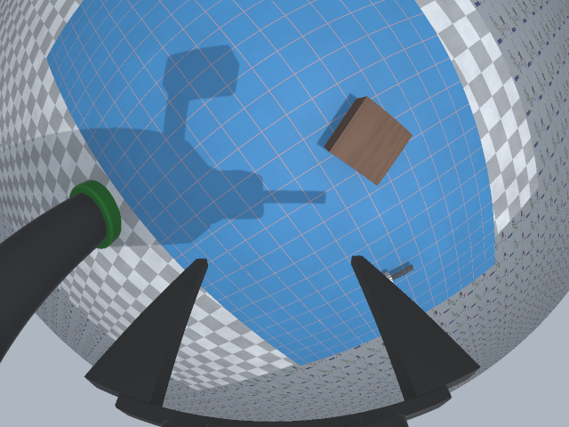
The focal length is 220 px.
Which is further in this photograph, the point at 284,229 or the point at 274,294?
the point at 274,294

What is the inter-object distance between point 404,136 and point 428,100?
63 mm

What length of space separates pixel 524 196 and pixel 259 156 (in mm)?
383

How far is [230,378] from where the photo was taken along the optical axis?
0.380 meters

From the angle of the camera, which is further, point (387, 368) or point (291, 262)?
point (387, 368)

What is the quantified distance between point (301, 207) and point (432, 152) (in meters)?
0.145

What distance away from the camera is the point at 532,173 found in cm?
18.2

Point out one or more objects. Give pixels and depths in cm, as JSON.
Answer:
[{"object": "block", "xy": [368, 140], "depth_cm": 15.8}, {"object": "bolt", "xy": [399, 273], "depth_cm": 23.2}]

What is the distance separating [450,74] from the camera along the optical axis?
0.492ft

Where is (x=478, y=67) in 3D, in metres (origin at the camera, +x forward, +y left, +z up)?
(0.141, -0.211, 0.159)

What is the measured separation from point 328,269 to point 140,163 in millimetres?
234

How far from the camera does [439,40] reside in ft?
0.446

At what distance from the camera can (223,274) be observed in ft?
0.825

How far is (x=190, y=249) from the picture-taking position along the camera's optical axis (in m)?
0.239

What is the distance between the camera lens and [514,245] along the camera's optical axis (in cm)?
93.7

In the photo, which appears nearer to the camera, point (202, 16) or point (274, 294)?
point (202, 16)

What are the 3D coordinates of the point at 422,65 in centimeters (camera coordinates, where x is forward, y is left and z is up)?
(15.1, -13.0, 13.9)

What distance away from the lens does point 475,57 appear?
5.37 inches
